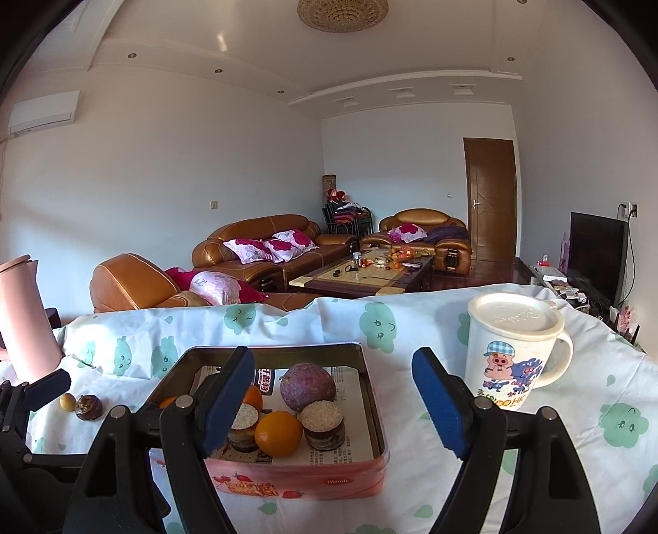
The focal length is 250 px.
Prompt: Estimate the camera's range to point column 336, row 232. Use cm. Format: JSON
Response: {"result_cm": 417}

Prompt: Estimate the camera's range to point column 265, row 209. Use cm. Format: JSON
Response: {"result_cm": 338}

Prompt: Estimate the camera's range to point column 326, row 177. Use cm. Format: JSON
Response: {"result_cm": 454}

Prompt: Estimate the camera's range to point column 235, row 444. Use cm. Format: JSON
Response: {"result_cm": 17}

